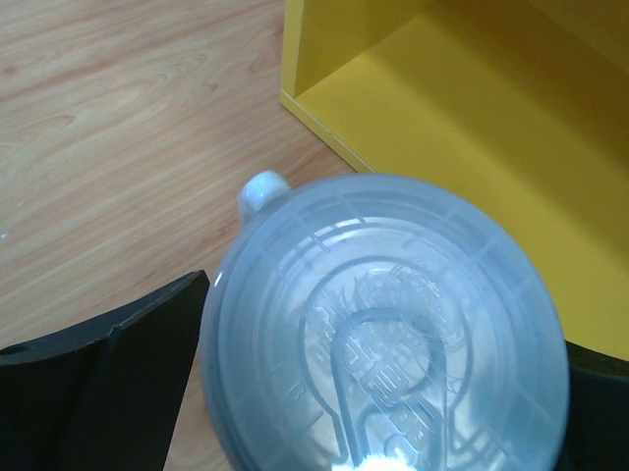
Does the open shelf located at (472,118) or the point at (530,16) sit farther from the camera? The point at (530,16)
Give the depth of the point at (287,413) relative to the camera. I need it in centimetres. ~7 centimetres
Give the depth of the point at (364,346) relative to the camera. I need it in centimetres. ~7 centimetres
What distance separates the point at (361,359) from the camera? I need it in centimetres. ~7 centimetres
